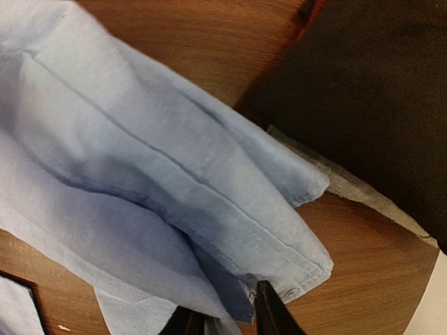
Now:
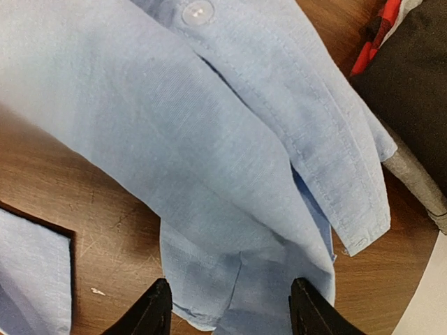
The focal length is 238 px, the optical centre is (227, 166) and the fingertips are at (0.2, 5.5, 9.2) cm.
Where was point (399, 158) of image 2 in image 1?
[349, 186]
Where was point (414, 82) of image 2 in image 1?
[341, 86]
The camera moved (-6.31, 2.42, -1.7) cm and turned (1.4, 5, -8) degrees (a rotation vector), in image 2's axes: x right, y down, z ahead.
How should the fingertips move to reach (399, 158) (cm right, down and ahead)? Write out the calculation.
Same point in image 1: (349, 186)
Lens distortion: too large to triangulate
Depth ~ 12.4 cm
Right of the camera ~ 11.1 cm
Down from the camera ~ -0.5 cm
Offset = (right, down, depth) - fingertips = (11.1, -0.5, 12.4) - (0.2, 5.5, 9.2) = (10.9, -6.0, 3.2) cm
Between the fingers? no
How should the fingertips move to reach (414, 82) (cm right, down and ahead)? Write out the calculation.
Same point in image 1: (341, 86)
Lens distortion: too large to triangulate
Depth ~ 9.3 cm
Right of the camera ~ 10.0 cm
Down from the camera ~ -4.4 cm
Offset = (right, down, depth) - fingertips = (10.0, -4.4, 9.3) - (0.2, 5.5, 9.2) = (9.8, -9.9, 0.1) cm
Between the fingers? no
